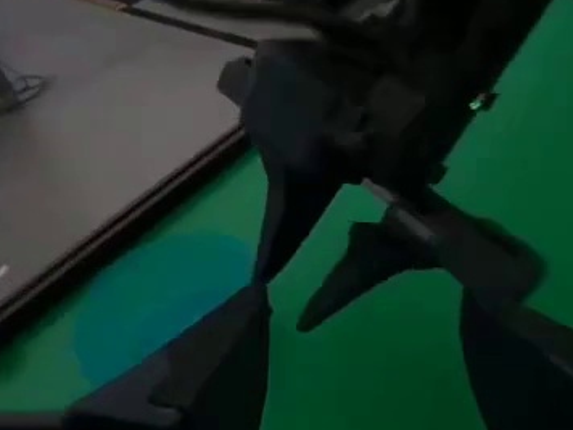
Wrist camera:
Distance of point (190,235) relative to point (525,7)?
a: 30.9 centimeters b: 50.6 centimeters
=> a
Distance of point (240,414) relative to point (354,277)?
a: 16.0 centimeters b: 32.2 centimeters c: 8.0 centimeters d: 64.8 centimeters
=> a
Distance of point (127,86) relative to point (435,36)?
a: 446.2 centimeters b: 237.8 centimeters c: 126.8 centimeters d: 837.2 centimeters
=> b
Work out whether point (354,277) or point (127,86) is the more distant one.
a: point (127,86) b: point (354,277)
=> a
